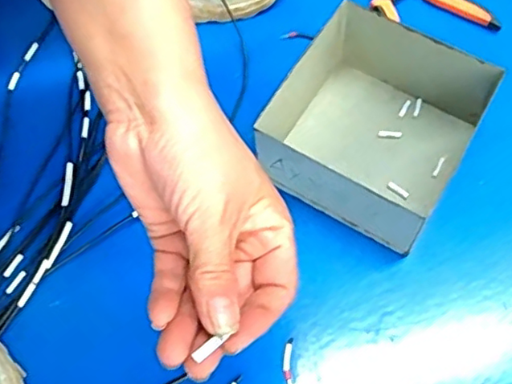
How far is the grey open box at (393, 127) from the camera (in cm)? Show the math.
Edges: (419, 33), (319, 211)
Real size ≈ 18.2 cm
Size in the image = √((419 − 319)² + (211 − 33)²) = 204 px
Focal length ≈ 580 px
Distance = focal length × real size / size in the image = 580 × 18.2 / 204 = 51.7 cm
